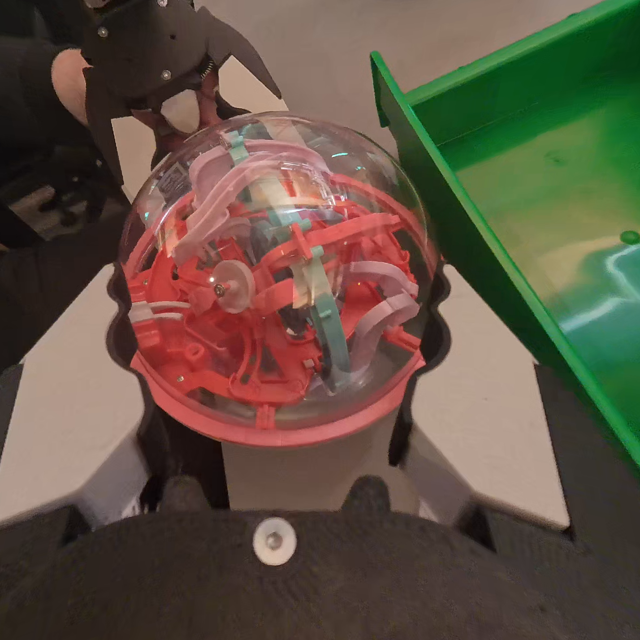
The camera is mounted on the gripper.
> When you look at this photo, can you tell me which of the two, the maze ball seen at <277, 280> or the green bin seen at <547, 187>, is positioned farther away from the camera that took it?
the green bin
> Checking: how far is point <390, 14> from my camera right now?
14.7 inches
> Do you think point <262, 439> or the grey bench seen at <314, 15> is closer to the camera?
point <262, 439>
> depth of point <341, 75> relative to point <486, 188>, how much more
3.2 inches
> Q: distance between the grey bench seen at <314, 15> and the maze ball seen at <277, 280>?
17.5 inches
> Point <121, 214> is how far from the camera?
15.9 inches
